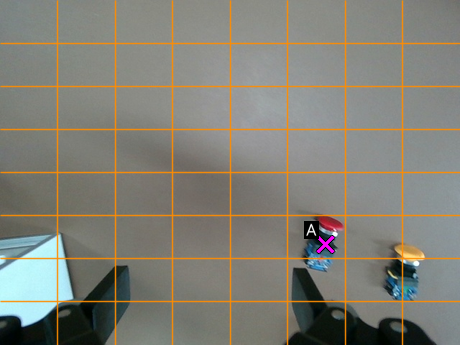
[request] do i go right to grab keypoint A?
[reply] yes
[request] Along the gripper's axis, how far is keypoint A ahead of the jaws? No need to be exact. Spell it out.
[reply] twenty-four centimetres
